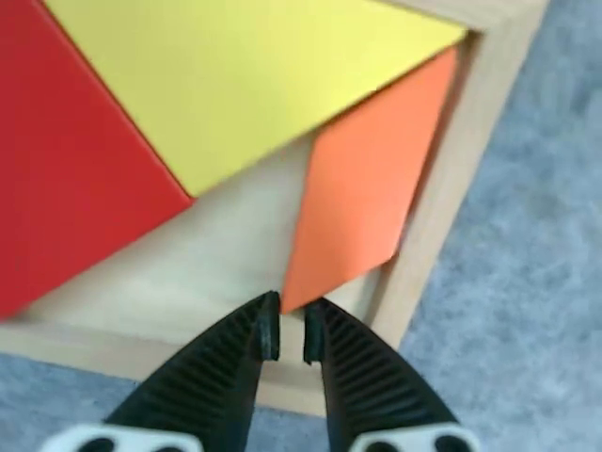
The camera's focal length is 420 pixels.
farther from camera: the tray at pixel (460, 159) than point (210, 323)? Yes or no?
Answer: No.
